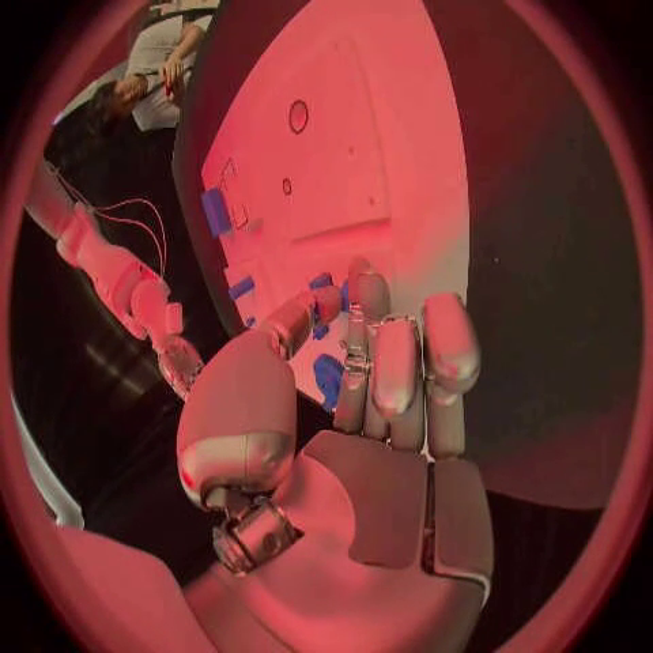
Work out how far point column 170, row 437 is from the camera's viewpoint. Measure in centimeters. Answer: 69.9 centimeters or so.
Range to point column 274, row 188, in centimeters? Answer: About 16.5 centimeters.
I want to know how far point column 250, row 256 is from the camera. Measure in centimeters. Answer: 26.2 centimeters from the camera.
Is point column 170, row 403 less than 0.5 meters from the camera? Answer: no
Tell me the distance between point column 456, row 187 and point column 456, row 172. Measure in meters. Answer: Looks like 0.007 meters.
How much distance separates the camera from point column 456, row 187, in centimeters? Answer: It's 8.2 centimeters away.
